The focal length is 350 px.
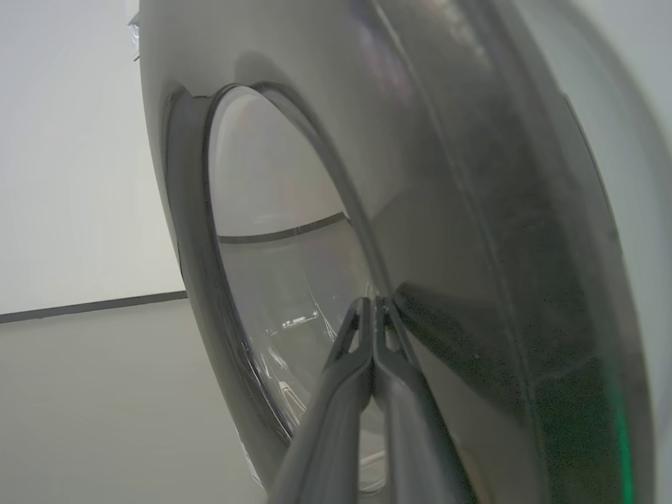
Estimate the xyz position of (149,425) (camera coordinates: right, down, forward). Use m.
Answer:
(-0.391, 0.368, 0.741)

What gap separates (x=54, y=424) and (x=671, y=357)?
1.051 metres

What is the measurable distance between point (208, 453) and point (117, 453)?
0.609 ft

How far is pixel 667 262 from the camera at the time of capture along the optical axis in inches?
4.26

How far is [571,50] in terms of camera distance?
0.111 meters

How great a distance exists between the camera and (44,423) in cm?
77.7

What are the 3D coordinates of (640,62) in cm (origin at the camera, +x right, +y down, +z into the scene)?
(9.4, -5.9, 9.4)

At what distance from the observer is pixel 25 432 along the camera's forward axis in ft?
2.468

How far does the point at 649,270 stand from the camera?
114 mm

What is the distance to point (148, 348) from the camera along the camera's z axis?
106.0 centimetres

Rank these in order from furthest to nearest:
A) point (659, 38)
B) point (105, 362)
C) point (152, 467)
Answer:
point (105, 362) > point (152, 467) > point (659, 38)

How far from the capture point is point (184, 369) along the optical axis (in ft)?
2.995

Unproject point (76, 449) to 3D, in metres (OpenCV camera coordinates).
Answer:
(-0.516, 0.395, 0.698)

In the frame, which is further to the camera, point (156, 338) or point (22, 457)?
point (156, 338)

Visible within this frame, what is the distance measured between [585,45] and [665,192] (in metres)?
0.056

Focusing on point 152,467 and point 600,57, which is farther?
point 152,467

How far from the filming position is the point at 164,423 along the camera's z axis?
74.3 centimetres

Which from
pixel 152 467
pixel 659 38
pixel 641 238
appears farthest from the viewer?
pixel 152 467

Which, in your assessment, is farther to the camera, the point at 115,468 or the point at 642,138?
the point at 115,468

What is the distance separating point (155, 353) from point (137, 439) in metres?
0.353

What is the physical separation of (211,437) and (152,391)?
255mm

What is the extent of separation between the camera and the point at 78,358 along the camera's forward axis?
103.7 centimetres

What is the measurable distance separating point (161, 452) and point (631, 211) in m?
0.816
